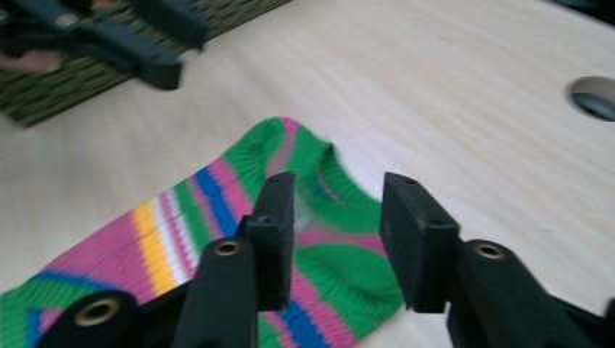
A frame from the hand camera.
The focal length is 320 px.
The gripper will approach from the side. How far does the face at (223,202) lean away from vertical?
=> 88°
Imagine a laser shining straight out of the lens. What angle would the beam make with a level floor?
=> 57°
